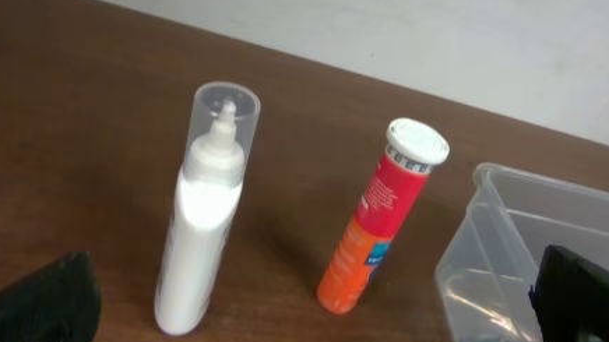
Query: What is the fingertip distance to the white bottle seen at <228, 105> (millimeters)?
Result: ~119 millimeters
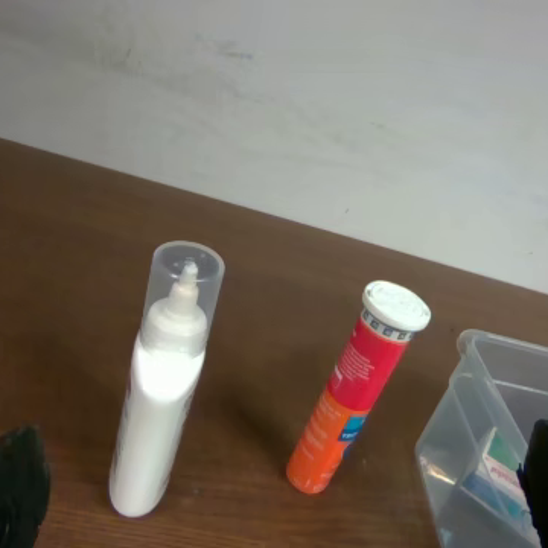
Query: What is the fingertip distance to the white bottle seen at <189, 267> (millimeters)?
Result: ~118 millimeters
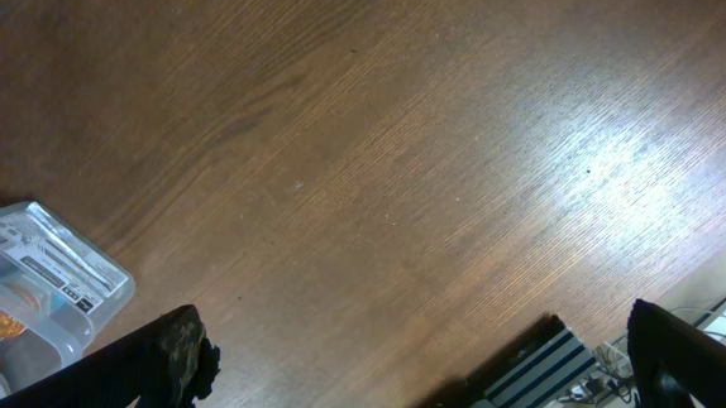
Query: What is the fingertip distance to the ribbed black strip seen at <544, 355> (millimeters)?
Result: ~352 millimeters
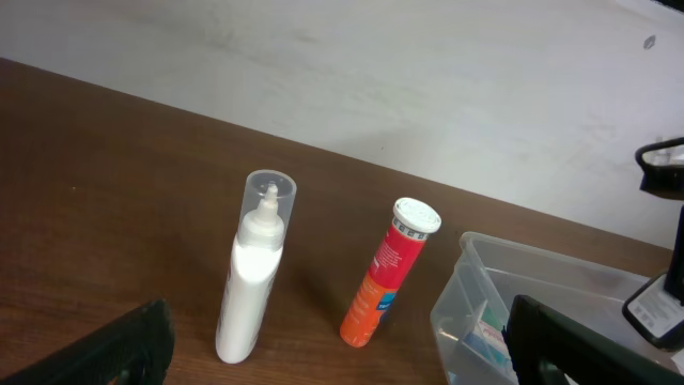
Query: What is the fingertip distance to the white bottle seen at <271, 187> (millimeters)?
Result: ~119 millimeters
